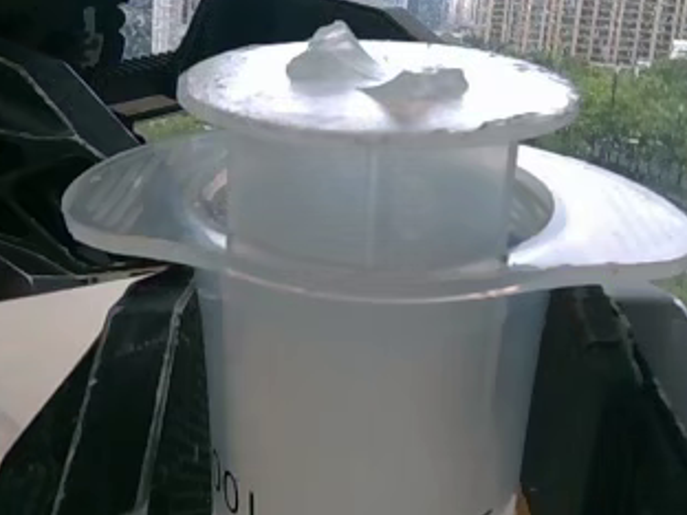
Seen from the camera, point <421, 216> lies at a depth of 3.0 inches.
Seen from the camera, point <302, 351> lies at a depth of 3.2 inches.
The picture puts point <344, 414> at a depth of 3.3 inches.
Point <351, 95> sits 3.0 inches from the camera.
